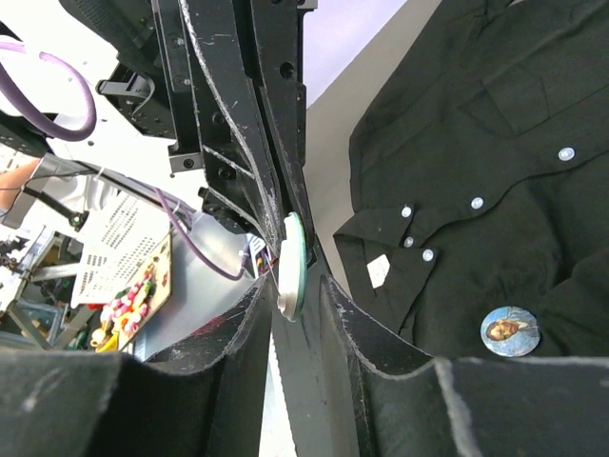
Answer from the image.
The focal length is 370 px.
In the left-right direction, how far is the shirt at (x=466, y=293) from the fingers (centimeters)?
I'd say 14.9 centimeters to the right.
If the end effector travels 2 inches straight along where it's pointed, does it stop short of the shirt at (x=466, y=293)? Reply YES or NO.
YES
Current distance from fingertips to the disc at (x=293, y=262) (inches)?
The fingertips are 0.8 inches from the disc at (x=293, y=262).
